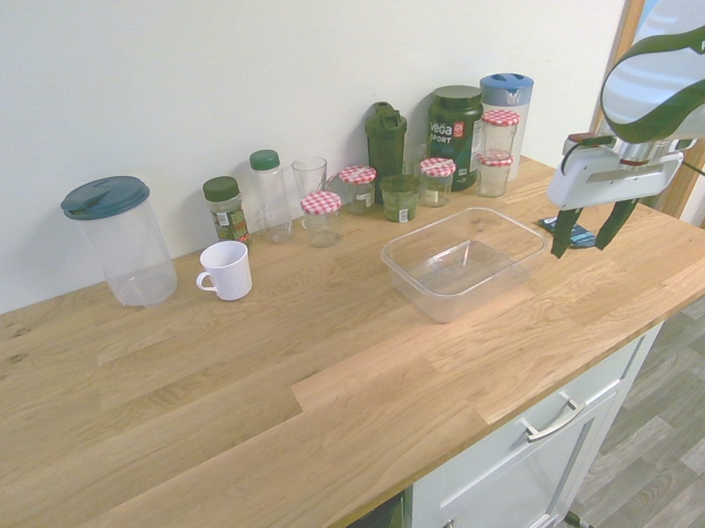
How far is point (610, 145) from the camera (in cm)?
55.4
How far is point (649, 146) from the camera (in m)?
0.53
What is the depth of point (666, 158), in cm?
57.7
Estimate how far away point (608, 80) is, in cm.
44.4
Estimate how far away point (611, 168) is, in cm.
56.9
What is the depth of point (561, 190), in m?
0.57
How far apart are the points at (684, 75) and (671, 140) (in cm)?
7.5
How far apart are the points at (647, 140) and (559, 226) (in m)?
0.23
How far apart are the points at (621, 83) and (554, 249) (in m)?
0.29
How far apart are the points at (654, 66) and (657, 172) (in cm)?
26.2
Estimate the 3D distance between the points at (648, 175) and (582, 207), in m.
0.10
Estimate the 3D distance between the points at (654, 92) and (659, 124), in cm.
3.0
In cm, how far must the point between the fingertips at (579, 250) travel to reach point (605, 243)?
4.1
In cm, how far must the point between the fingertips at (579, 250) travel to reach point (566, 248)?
5.0
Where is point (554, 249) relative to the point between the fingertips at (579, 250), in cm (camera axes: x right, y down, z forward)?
-4.8, -0.1, -1.6
